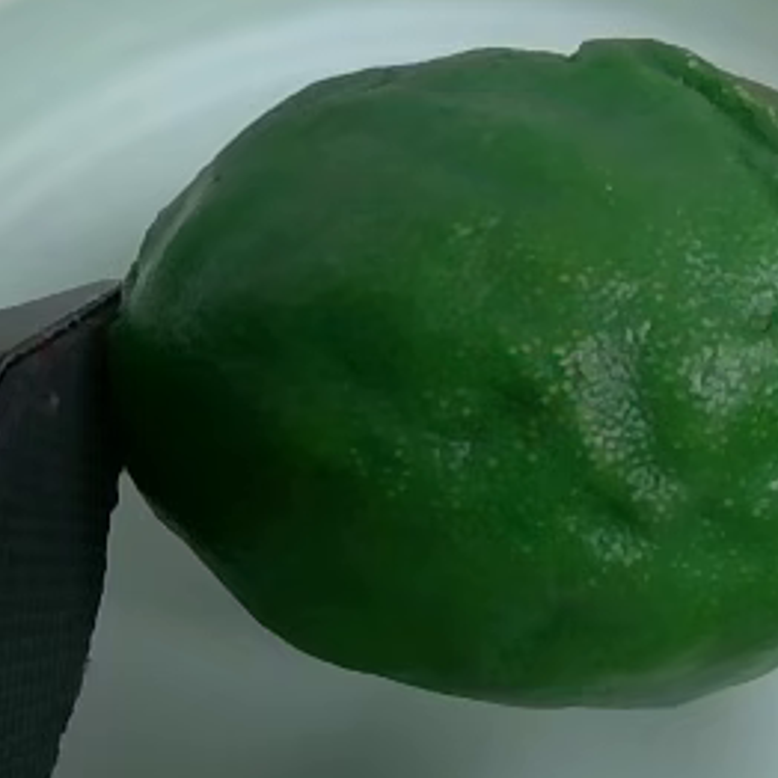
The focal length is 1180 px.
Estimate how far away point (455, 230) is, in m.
0.079
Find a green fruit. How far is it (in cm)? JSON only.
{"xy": [541, 381], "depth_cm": 7.5}
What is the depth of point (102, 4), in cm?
16.6
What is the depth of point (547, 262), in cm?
7.8
